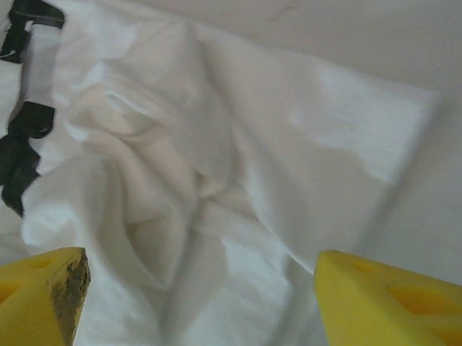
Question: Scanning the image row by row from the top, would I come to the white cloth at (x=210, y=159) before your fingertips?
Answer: yes

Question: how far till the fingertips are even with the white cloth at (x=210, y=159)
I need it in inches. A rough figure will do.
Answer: 3 inches

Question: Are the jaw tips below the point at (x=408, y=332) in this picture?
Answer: no

